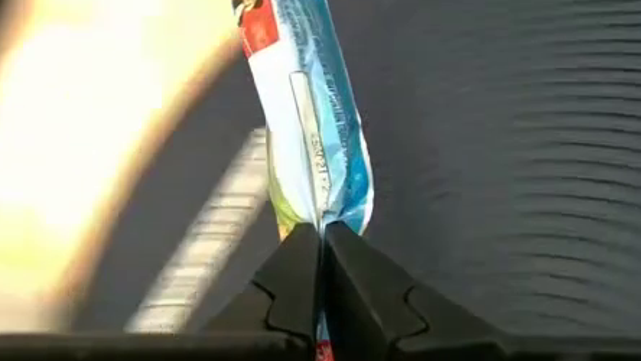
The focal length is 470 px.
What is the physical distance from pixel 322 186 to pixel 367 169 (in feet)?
0.046

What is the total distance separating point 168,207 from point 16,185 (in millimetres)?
112

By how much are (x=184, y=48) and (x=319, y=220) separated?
0.513ft

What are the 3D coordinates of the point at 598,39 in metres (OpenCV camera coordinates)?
(0.082, -0.042, 0.144)

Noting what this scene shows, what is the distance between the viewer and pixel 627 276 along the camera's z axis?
0.395ft

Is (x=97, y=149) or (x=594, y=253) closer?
(x=594, y=253)

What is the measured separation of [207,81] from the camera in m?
0.207

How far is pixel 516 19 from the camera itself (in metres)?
0.157

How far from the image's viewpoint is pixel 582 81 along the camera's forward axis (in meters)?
0.142

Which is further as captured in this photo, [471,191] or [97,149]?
[97,149]

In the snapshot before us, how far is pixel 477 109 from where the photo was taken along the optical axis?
151mm

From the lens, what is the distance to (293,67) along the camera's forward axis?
4.21 inches

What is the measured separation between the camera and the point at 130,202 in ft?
0.652

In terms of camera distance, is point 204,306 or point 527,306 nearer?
point 527,306

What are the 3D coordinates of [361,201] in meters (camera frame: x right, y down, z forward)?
(0.009, 0.005, 0.110)

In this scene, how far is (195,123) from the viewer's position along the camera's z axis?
0.200 metres

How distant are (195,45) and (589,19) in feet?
0.526
